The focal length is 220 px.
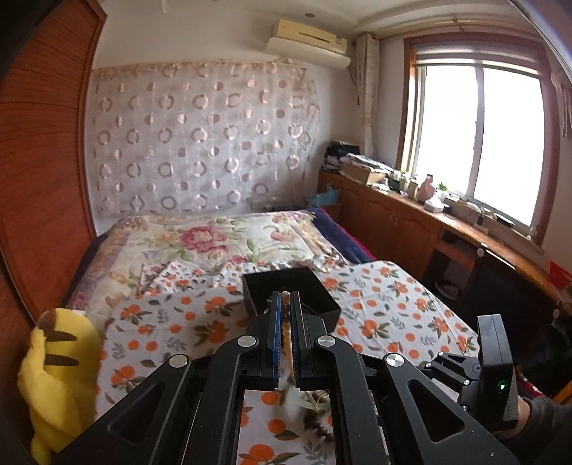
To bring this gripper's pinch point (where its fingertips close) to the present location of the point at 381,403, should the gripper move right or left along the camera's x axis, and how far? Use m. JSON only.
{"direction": "right", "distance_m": 0.032}

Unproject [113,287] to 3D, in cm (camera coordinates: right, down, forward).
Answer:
(-63.8, 16.2, 61.6)

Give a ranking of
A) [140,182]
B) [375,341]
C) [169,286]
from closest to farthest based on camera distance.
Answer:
[375,341]
[169,286]
[140,182]

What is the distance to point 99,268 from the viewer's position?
2.221ft

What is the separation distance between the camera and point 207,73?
4.768 feet

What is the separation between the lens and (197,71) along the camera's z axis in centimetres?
140.6

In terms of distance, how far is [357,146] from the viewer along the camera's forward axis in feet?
6.881

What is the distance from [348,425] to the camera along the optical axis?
4.1cm

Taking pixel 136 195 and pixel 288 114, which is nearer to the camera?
pixel 136 195

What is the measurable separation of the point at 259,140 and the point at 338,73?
4.059ft

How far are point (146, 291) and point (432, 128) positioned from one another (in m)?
2.379

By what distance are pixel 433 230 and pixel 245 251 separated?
117.6 cm

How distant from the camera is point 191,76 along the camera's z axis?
1.411 meters

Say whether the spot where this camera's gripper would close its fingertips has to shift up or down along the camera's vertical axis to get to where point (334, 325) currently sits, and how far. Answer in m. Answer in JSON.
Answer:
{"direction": "down", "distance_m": 0.095}

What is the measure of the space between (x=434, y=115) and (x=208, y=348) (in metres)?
2.295

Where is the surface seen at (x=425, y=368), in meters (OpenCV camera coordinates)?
(0.172, 0.153, 0.197)

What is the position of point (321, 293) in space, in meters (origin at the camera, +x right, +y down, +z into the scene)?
(0.061, 0.084, 0.366)

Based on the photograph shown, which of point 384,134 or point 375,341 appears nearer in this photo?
point 375,341

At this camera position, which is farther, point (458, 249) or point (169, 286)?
point (458, 249)

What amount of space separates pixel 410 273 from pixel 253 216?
3.913 ft

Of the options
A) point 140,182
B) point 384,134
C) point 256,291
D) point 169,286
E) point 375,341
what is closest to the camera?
point 375,341

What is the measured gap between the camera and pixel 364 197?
5.845ft

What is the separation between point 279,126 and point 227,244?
1.443 metres

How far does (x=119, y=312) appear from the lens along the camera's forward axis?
0.310 metres

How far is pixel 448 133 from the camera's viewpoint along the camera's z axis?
4.412 ft

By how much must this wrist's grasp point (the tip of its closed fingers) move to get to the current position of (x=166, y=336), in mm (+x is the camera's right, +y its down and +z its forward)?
(-191, 114, 163)

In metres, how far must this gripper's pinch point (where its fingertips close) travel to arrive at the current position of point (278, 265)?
0.859
